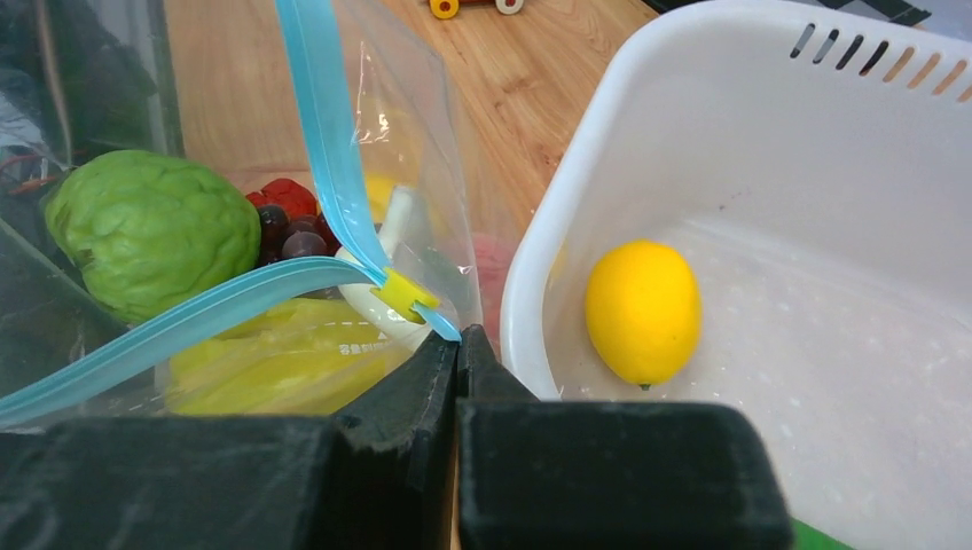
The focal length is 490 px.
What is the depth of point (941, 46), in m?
0.238
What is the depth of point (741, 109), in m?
0.287
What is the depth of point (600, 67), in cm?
45.1
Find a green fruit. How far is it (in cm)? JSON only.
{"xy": [153, 224], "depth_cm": 17.7}
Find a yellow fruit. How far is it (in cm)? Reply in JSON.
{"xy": [642, 300], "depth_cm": 26.4}
